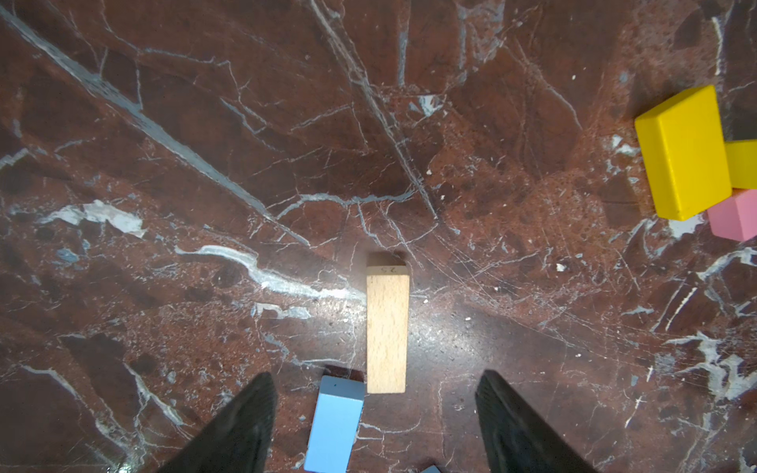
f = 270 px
How far into the scene is the pale tan wooden block at column 387, row 278, counting from the camera, in inches? Round it. 6 in
Is the yellow block at column 679, row 130 leftward or rightward of the gripper? Right
Which way in the onboard image, up or down, gets the tool pointing at the yellow block at column 679, row 130? Up
How far does the TCP still need to travel forward to reach the level of the yellow block at column 679, row 130, in inches? Round it. 3 in
